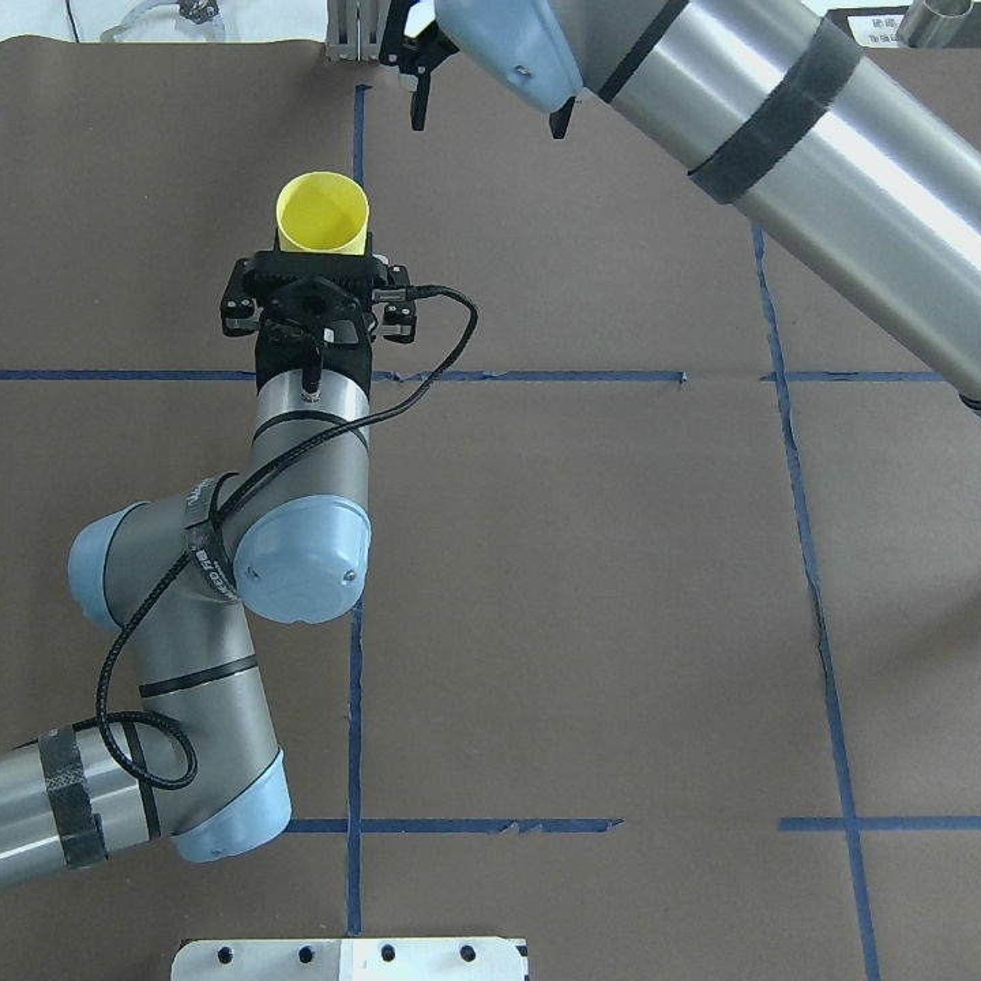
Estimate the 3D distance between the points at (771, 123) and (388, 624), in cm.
53.1
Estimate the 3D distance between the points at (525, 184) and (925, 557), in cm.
51.8
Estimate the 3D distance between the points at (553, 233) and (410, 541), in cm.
35.6
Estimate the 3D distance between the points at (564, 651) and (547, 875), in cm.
17.8
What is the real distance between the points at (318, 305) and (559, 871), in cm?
47.7
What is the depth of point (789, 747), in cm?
78.4
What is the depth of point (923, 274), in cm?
39.0
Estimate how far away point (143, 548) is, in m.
0.578
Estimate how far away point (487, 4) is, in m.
0.382
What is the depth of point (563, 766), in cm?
77.3
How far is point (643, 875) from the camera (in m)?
0.742
